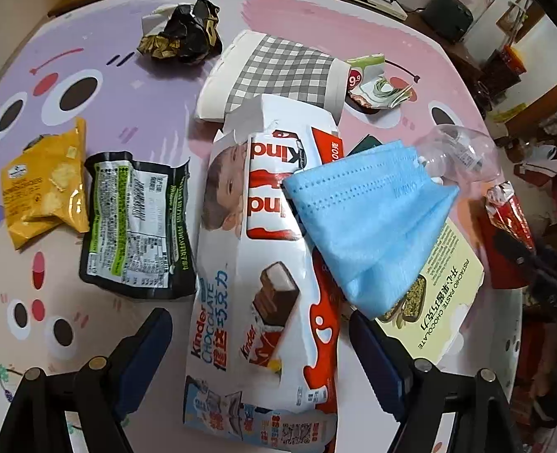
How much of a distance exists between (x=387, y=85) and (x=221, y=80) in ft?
0.500

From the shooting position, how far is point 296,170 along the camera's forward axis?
0.094m

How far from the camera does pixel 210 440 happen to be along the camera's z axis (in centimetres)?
10.7

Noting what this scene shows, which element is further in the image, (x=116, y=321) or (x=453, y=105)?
(x=453, y=105)

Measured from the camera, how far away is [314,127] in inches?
4.21

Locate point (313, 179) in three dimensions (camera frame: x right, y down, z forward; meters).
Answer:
(0.013, -0.017, 0.091)

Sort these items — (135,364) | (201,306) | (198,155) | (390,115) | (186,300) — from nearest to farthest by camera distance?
(135,364)
(201,306)
(186,300)
(198,155)
(390,115)

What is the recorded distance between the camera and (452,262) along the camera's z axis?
129 millimetres

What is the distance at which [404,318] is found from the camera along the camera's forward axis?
0.379 feet

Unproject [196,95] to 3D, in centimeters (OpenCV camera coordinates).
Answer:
(-5.7, -9.5, 16.0)

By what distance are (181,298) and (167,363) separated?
0.039 metres

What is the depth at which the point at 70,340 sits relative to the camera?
10.4cm

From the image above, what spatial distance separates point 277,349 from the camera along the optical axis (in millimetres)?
83

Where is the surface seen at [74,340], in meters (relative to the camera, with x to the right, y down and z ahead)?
(-0.121, 0.067, 0.105)

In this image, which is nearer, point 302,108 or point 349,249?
point 349,249

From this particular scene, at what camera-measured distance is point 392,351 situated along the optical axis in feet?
0.250

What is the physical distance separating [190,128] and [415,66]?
0.897 ft

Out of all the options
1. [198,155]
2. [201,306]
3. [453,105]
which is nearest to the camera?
[201,306]

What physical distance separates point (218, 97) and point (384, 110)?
14.3cm

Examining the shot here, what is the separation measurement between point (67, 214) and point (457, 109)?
382mm

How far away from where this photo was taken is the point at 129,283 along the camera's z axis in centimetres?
12.0

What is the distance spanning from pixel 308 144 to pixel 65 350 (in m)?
0.178
